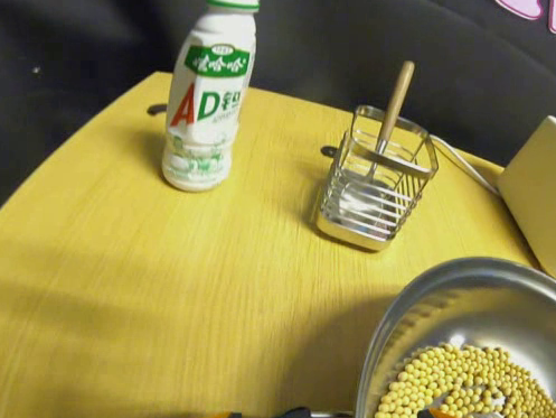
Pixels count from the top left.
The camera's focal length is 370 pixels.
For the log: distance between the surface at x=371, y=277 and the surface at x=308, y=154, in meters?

Approximately 0.202 meters.

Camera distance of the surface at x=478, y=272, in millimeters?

The depth is 224 millimeters.

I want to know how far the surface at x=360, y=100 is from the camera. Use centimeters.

Looks like 59.9 centimeters.

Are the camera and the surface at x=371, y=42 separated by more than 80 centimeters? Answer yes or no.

No.

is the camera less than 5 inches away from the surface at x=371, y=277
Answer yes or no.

No.

